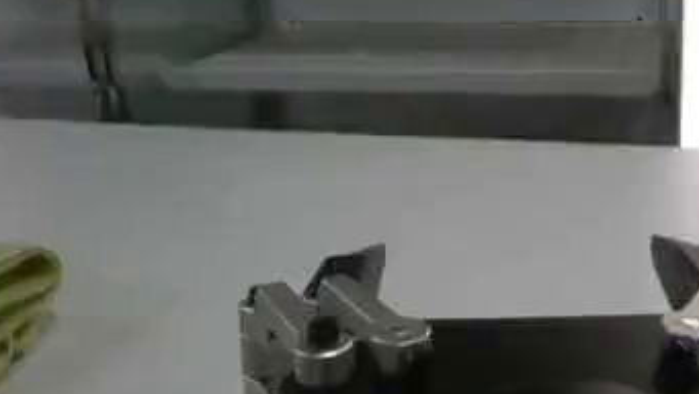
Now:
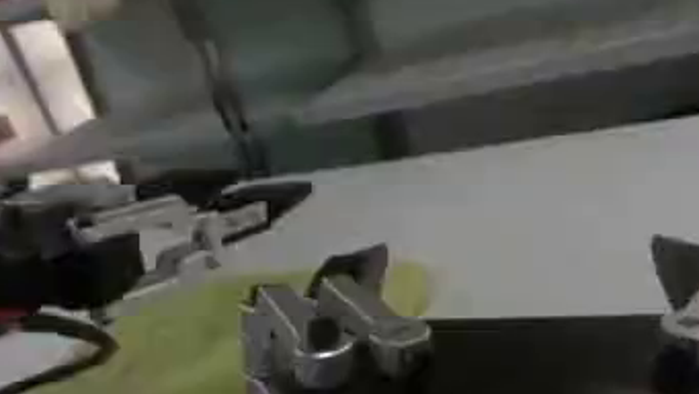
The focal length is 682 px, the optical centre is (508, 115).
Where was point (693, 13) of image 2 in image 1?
[577, 58]
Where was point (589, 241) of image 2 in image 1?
[406, 233]
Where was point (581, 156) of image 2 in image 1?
[425, 161]
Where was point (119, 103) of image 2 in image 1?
out of view
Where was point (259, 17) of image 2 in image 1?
out of view
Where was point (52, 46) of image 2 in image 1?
out of view
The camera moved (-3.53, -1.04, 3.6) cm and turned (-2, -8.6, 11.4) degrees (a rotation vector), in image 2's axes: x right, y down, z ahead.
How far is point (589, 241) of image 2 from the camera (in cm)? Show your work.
In image 1: (406, 233)
Lens distortion: small
With the camera's turn undone = (406, 233) rotated by (2, 8.6, -11.4) degrees = (531, 215)
Disparity in x = 531 - 589 = -58 px
Pixels from centre = 531 - 508 = 23 px
Depth = (focal length * move right - pixels from centre * move ahead) / disparity = (682 * (-3.53) - 23 * 3.6) / (-58) = (-2407.46 - 82.8) / (-58) = -2490.26 / (-58) = 42.9 cm
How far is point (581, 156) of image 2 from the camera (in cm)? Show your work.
In image 1: (425, 161)
Lens distortion: small
With the camera's turn undone = (425, 161) rotated by (2, 8.6, -11.4) degrees = (535, 142)
Disparity in x = 535 - 581 = -46 px
Pixels from centre = 535 - 508 = 27 px
Depth = (focal length * move right - pixels from centre * move ahead) / disparity = (682 * (-3.53) - 27 * 3.6) / (-46) = (-2407.46 - 97.2) / (-46) = -2504.66 / (-46) = 54.4 cm
